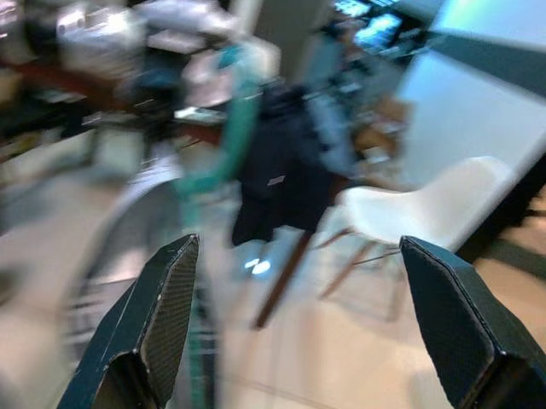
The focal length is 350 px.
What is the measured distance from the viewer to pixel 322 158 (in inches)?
36.32

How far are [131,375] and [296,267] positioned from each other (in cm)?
95.5

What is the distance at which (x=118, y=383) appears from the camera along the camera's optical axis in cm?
6.6

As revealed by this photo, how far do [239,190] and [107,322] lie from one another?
2.676 ft

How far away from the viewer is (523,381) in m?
0.064

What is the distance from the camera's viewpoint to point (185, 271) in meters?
0.093

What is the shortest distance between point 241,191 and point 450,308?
0.811 m

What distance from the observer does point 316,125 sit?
1.005 m

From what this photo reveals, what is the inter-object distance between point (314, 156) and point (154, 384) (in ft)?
2.814

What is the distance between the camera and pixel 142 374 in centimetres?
6.8

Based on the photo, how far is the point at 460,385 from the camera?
76 mm

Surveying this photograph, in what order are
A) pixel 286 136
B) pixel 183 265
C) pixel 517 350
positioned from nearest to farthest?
pixel 517 350, pixel 183 265, pixel 286 136

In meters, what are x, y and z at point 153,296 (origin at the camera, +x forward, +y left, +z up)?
(0.078, 0.027, -0.022)

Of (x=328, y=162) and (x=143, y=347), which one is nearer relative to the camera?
(x=143, y=347)

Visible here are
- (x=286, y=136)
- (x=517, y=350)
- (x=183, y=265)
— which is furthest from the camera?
(x=286, y=136)

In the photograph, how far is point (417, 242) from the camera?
4.32 inches

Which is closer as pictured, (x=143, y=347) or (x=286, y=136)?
(x=143, y=347)

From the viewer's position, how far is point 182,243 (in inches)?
3.94

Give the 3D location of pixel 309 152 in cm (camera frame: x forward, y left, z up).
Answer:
(90.3, -9.4, 12.6)

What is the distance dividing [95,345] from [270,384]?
1.065 meters

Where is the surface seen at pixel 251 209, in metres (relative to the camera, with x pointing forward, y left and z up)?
(0.897, 0.057, -0.022)

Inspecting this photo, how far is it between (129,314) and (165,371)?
0.015 metres
